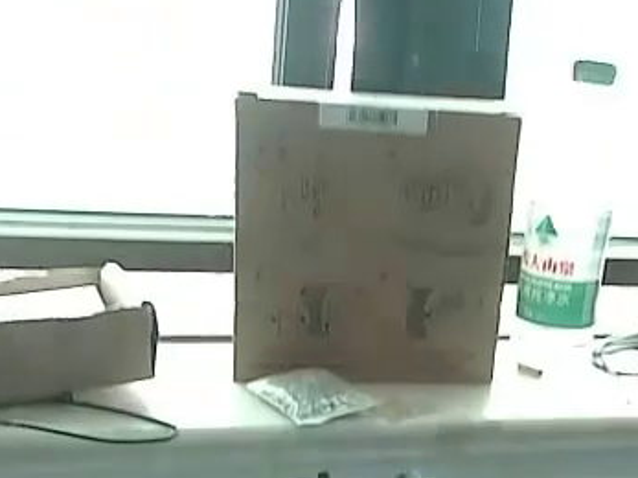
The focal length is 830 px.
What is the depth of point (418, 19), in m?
0.738
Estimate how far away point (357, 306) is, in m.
0.531
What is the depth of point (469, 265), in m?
0.531
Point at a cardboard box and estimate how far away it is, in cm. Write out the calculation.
Location: (374, 199)
Edge pixels: (373, 380), (379, 97)
Size in the image = sqrt((379 - 373)**2 + (380 - 97)**2) = 283 px
Real size ~ 18.0 cm
Depth = focal length * real size / size in the image = 830 * 18.0 / 283 = 52.8 cm
